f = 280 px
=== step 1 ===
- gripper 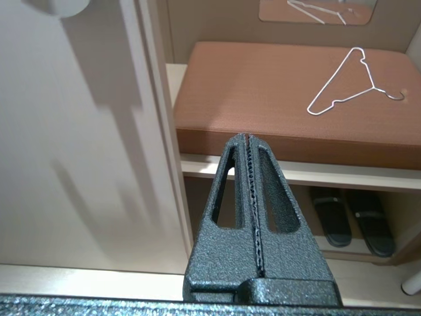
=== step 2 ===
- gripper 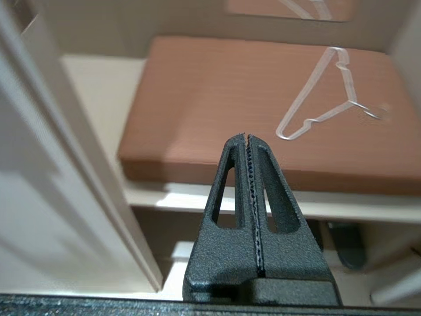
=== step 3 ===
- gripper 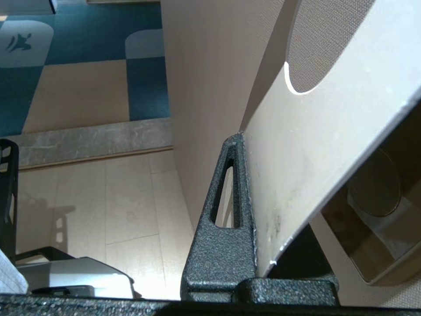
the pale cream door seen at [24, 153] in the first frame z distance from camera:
0.54 m
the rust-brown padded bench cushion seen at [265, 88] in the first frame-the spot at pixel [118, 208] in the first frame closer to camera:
The spot at pixel [118, 208] in the first frame
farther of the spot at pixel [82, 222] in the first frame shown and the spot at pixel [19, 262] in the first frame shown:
The spot at pixel [19, 262] in the first frame shown
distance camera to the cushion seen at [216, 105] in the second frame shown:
0.66 m
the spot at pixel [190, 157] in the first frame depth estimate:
0.73 m
